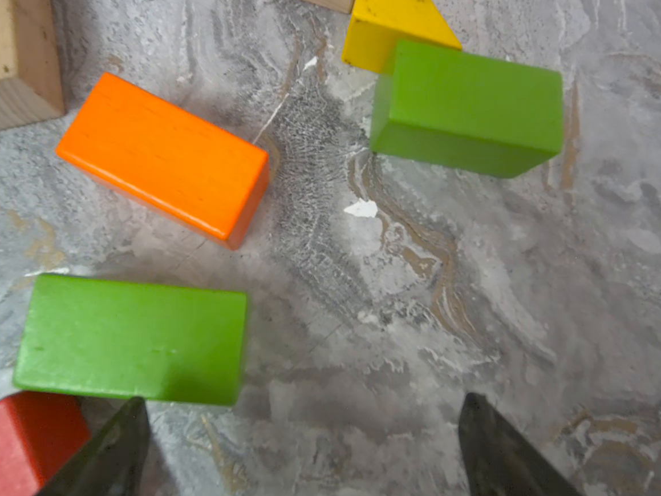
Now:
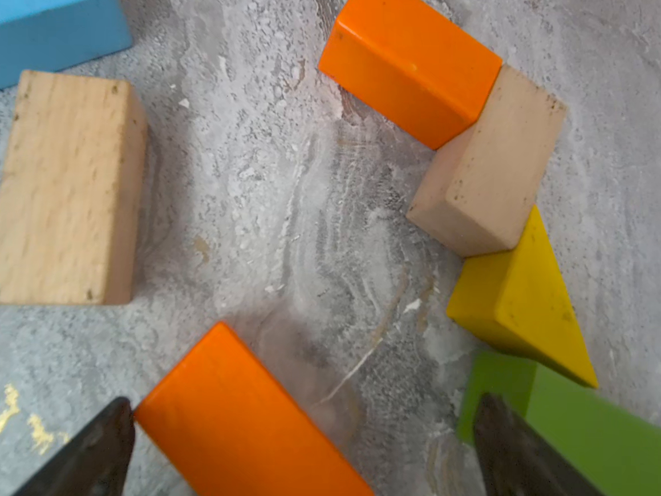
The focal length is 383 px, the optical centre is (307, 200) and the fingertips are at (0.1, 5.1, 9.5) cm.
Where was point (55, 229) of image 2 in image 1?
out of view
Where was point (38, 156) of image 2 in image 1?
out of view
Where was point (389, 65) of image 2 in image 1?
out of view
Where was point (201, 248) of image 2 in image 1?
[115, 62]
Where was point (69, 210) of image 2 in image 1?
out of view
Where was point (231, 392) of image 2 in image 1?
[127, 113]
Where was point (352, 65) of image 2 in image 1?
out of view
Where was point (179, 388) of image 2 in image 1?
[86, 122]
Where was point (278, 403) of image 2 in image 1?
[169, 110]
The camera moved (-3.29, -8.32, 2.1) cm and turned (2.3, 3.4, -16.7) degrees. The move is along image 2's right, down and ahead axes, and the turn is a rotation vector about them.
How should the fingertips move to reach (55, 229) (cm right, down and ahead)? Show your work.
Match in image 1: out of view, so can't triangulate
Estimated depth ≈ 9.9 cm
Right of the camera = (x - centre x) * depth / focal length = (55 - 307) * 9.9 / 383 = -6.5 cm
Down from the camera = (y - centre y) * depth / focal length = (229 - 200) * 9.9 / 383 = 0.7 cm
Offset = (right, down, depth) - fingertips = (-6.5, 0.7, 9.9) - (0.1, 5.1, 9.5) = (-6.6, -4.4, 0.4) cm
Between the fingers? no
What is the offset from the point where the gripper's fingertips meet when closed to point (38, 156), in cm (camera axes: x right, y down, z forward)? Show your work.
Match in image 1: out of view, so can't triangulate
Estimated depth ≈ 10.2 cm
Right of the camera = (x - centre x) * depth / focal length = (38 - 307) * 10.2 / 383 = -7.2 cm
Down from the camera = (y - centre y) * depth / focal length = (156 - 200) * 10.2 / 383 = -1.2 cm
Offset = (right, down, depth) - fingertips = (-7.2, -1.2, 10.2) - (0.1, 5.1, 9.5) = (-7.3, -6.3, 0.7) cm
Between the fingers? no
